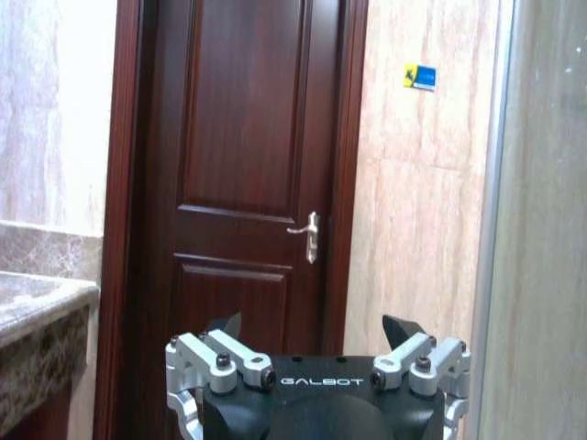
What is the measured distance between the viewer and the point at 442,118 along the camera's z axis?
3.554ft

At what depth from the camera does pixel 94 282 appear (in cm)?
95.1

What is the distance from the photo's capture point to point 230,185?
1094 millimetres

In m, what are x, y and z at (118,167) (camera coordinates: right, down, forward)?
(-0.592, -0.135, 0.951)

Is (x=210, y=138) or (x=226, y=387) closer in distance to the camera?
(x=226, y=387)

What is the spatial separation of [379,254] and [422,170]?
0.277 m

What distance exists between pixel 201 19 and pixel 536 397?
1.630 m

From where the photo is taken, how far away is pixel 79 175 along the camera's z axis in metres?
0.963

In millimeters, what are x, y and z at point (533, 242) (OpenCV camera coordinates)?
(870, 55, 1110)

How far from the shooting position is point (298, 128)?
3.676ft

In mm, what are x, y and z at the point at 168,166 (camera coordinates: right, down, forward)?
(-480, -153, 1066)

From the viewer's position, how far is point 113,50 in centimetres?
97.3

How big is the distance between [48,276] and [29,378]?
0.313m

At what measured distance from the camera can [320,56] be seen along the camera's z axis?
1.123 metres

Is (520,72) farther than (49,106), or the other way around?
(520,72)

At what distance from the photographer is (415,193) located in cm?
107.1

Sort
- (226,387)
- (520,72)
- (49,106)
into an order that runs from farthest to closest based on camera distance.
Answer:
(520,72)
(49,106)
(226,387)

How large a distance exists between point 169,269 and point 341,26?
92.4 centimetres

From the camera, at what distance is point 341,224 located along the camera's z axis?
1.021 metres

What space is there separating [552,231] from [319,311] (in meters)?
0.900

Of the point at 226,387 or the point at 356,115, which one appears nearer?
the point at 226,387

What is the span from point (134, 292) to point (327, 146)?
804mm

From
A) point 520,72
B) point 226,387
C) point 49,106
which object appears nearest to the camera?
point 226,387
